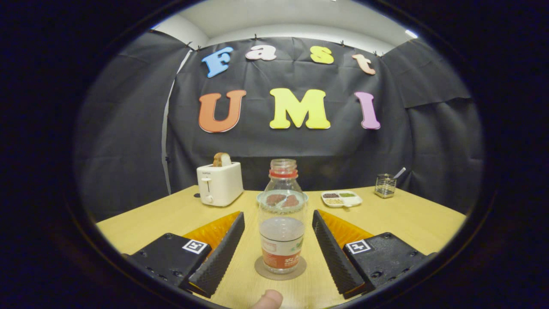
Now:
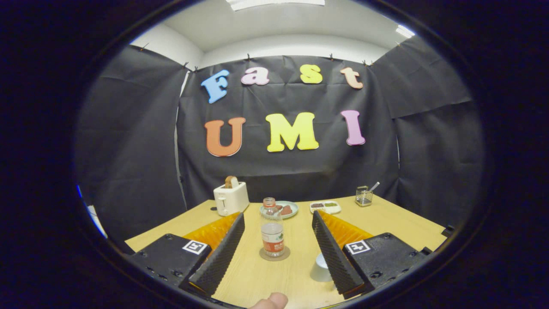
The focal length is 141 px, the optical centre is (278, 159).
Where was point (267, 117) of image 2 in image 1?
[272, 91]
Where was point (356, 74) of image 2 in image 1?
[368, 61]
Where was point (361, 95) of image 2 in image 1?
[374, 81]
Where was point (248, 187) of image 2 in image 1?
[243, 170]
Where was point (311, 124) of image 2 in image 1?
[321, 101]
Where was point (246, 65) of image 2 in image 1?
[252, 44]
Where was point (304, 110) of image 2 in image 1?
[314, 87]
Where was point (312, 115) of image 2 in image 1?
[323, 93]
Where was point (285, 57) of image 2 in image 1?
[295, 38]
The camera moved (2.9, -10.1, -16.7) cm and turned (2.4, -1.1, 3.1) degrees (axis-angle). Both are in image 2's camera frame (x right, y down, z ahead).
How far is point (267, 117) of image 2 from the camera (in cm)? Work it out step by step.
Match in image 1: (272, 91)
Lens distortion: too large to triangulate
Depth by eye ≈ 94.7 cm
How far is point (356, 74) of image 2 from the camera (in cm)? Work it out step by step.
Match in image 1: (368, 61)
Lens distortion: too large to triangulate
Depth by eye ≈ 93.1 cm
